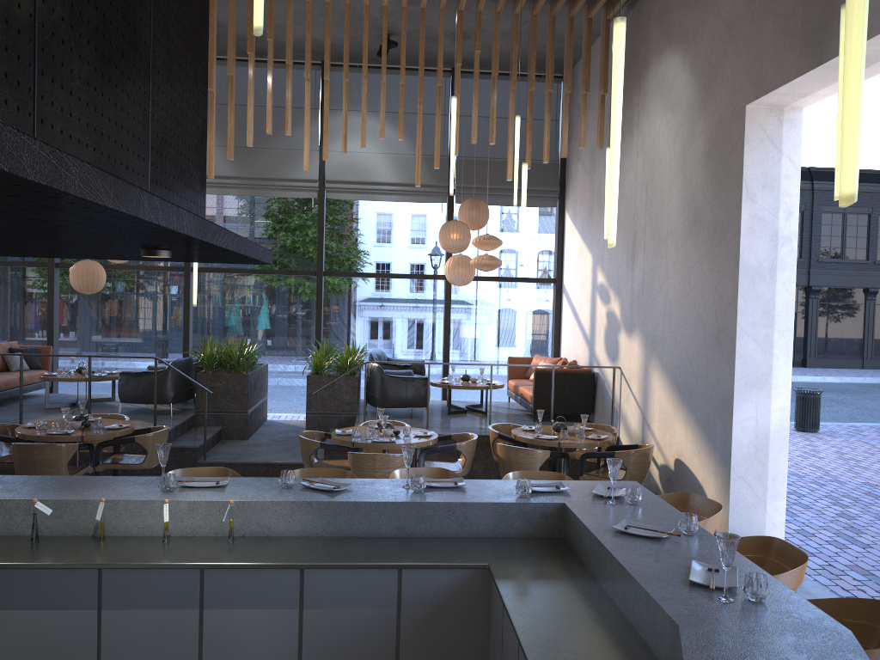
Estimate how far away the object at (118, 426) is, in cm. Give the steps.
Opposite edges: (103, 426), (129, 426)
True size ≈ 27.0 cm
Size in pixels = 129 - 103 = 26 px
Focal length ≈ 760 px
Distance = focal length * true size / size in pixels = 760 * 27.0 / 26 = 789.2 cm
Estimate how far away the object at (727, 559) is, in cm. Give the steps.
Opposite edges: (727, 532), (727, 602)
True size ≈ 24.6 cm
Size in pixels = 602 - 532 = 70 px
Distance = focal length * true size / size in pixels = 760 * 24.6 / 70 = 267.1 cm
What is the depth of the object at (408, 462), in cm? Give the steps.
Opposite edges: (406, 443), (409, 488)
True size ≈ 24.9 cm
Size in pixels = sqrt((409 - 406)^2 + (488 - 443)^2) = 45 px
Distance = focal length * true size / size in pixels = 760 * 24.9 / 45 = 420.5 cm
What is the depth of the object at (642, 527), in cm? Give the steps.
Opposite edges: (621, 521), (678, 536)
True size ≈ 26.9 cm
Size in pixels = sqrt((678 - 621)^2 + (536 - 521)^2) = 59 px
Distance = focal length * true size / size in pixels = 760 * 26.9 / 59 = 346.5 cm
